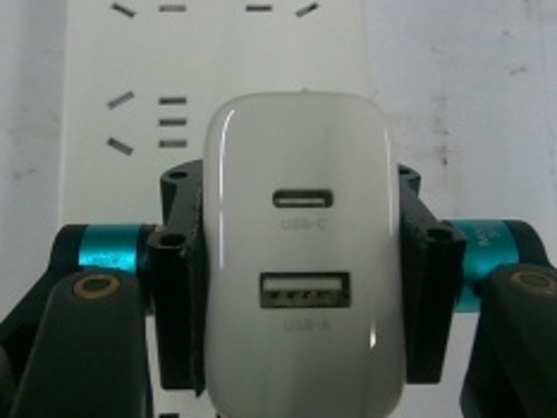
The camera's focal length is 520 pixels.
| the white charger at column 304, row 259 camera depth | 9.0 cm |
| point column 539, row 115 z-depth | 19.0 cm |
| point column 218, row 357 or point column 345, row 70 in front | point column 218, row 357 |
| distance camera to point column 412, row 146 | 18.1 cm |
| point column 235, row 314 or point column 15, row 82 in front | point column 235, row 314 |
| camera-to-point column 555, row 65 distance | 19.6 cm |
